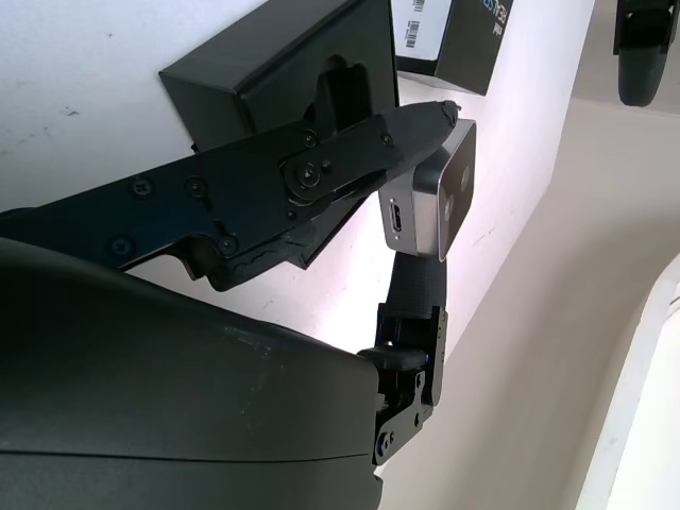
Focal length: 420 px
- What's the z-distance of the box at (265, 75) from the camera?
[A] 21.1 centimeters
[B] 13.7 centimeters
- B
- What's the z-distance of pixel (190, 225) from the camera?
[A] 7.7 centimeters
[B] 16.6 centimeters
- A
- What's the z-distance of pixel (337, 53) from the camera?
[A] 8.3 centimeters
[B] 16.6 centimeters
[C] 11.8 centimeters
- B
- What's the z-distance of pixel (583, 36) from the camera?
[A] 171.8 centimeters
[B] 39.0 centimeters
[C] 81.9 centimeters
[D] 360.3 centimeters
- C
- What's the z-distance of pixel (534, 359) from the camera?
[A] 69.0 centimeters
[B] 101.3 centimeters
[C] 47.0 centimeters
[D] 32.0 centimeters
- B
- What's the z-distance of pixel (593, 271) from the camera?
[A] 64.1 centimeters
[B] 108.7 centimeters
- B
